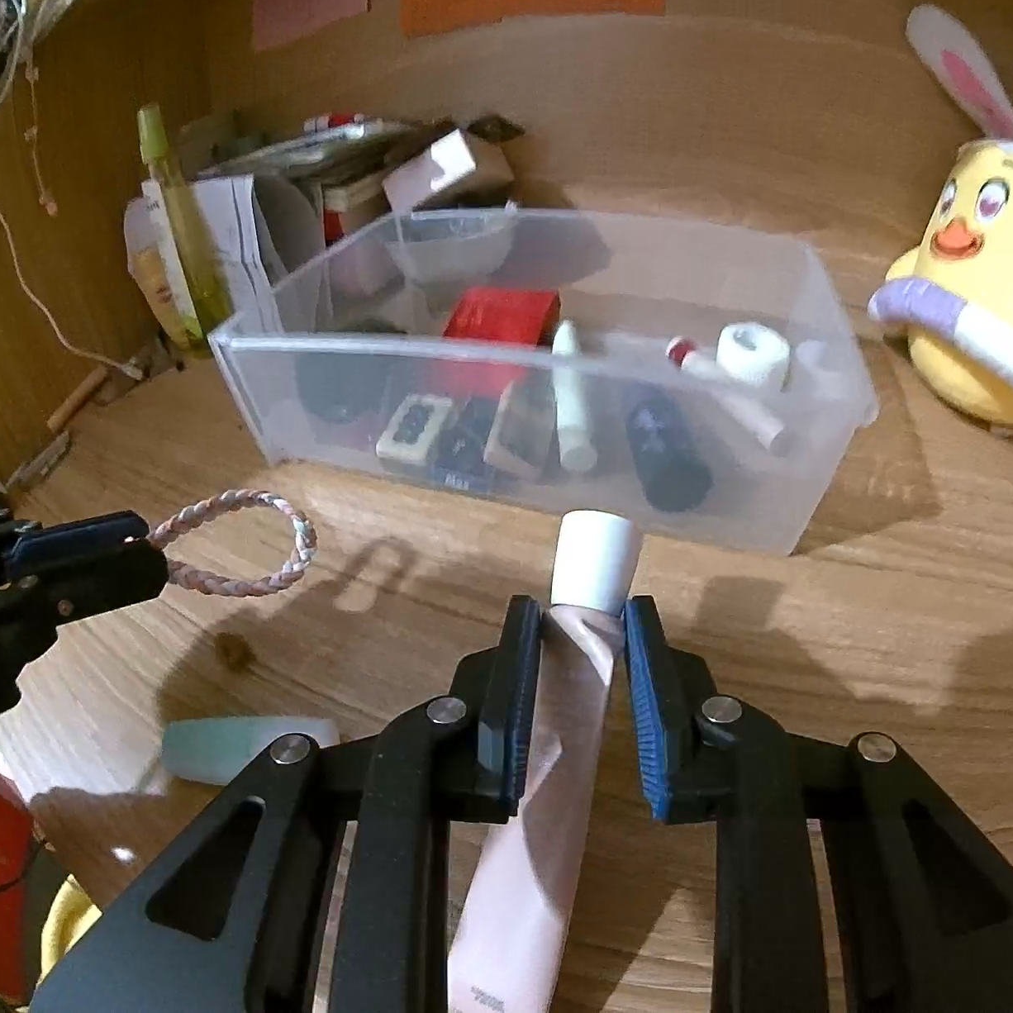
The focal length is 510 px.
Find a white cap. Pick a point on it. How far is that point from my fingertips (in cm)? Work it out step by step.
Where the fingertips would meet: pixel (581, 627), depth: about 12.9 cm
White cap: pixel (593, 560), depth: about 11.6 cm
Ahead = object depth - fingertip depth = 11.6 - 12.9 = -1.3 cm
Right of the fingertips: about 0.3 cm
Down from the fingertips: about -2.0 cm
Distance = sqrt(ahead^2 + right^2 + down^2) = sqrt((-1.3)^2 + 0.3^2 + (-2.0)^2) = 2.4 cm
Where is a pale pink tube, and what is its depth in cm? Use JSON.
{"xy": [558, 766], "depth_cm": 9.2}
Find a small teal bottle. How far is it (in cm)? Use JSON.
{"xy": [240, 749], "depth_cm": 11.6}
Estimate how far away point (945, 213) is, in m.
0.203
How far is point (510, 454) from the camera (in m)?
0.181
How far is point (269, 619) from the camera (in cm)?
16.5
